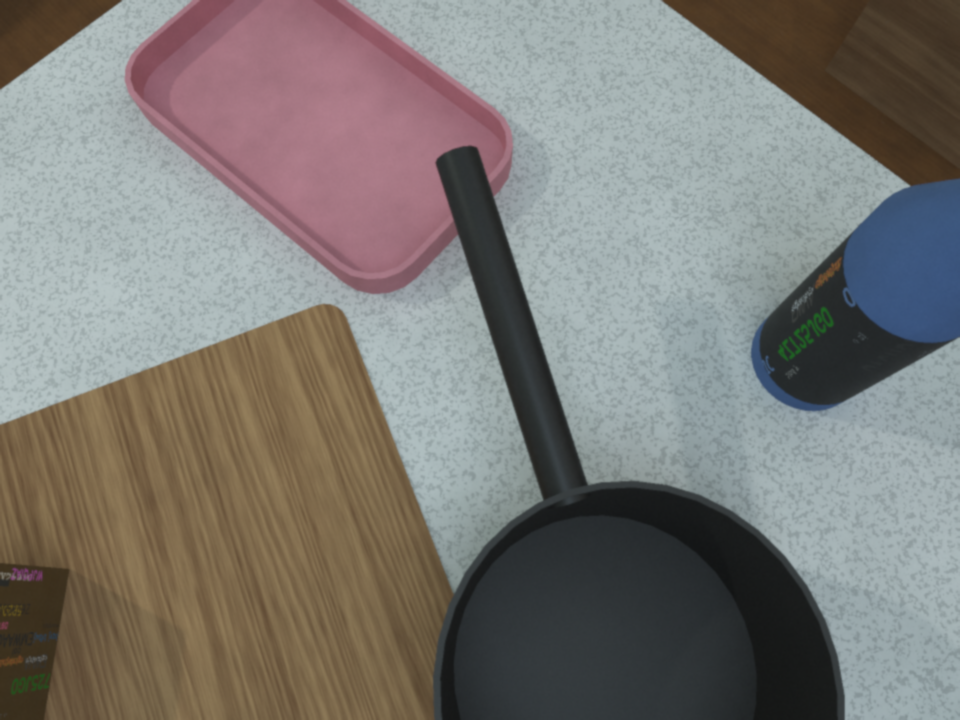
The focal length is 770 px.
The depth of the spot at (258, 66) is 20.6 inches.
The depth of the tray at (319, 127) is 20.0 inches.
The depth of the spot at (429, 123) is 20.1 inches.
